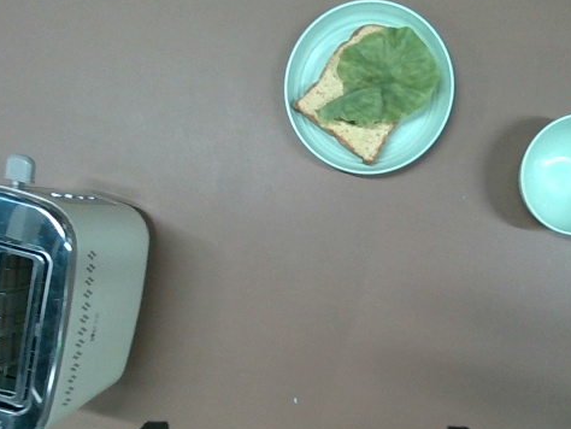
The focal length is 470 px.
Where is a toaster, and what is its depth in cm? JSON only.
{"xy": [48, 263], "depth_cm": 42.9}
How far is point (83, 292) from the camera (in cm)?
45.8
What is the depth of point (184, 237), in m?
0.60
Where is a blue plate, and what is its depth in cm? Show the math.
Position in the image: (418, 131)
Opposite edges: (284, 87), (453, 87)
Span in pixels = 453 - 284 = 169 px
Physical span ≈ 19.9 cm
Depth = focal length · physical span / span in pixels = 470 · 19.9 / 169 = 55.3 cm
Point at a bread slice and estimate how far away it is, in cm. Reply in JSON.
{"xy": [364, 140], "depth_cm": 55.0}
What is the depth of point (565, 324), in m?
0.59
